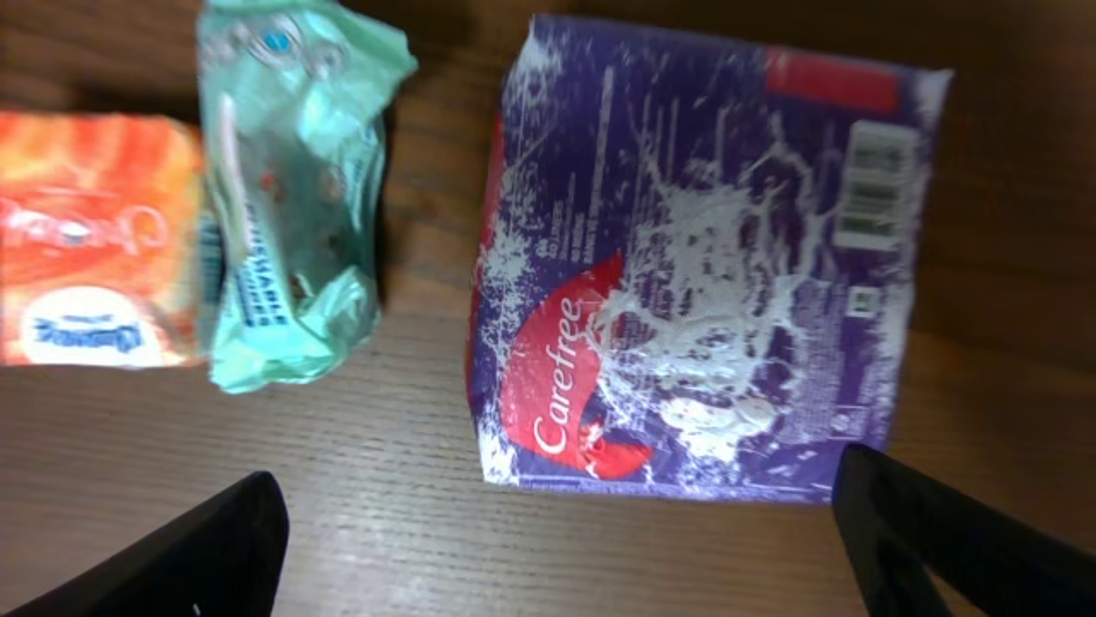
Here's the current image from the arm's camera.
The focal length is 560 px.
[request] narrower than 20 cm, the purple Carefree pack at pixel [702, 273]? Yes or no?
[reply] Yes
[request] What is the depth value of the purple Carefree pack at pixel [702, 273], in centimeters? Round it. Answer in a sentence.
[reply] The purple Carefree pack at pixel [702, 273] sits 14 cm from the camera.
